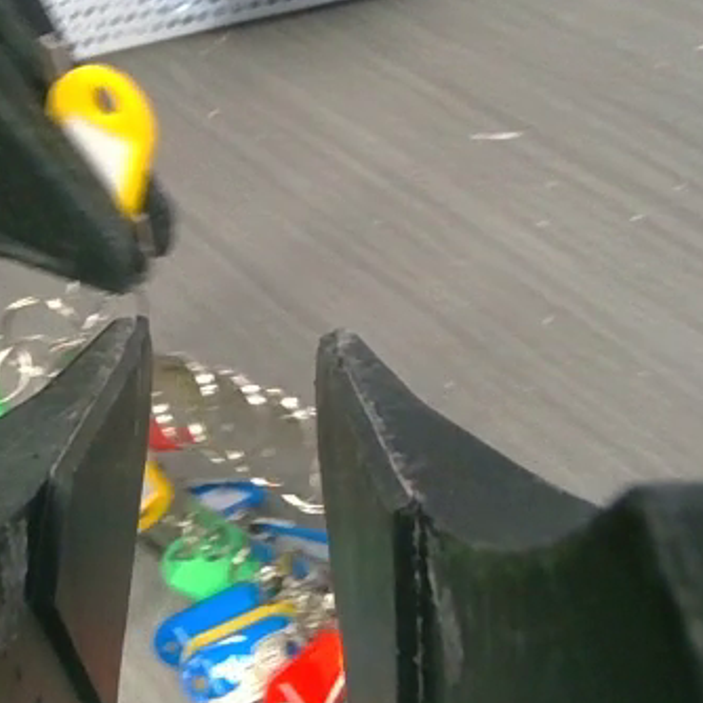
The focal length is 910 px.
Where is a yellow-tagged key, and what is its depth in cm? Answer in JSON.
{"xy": [99, 110], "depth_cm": 16.8}
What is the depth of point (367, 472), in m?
0.087
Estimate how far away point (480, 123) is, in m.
0.476
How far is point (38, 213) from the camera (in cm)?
17.7
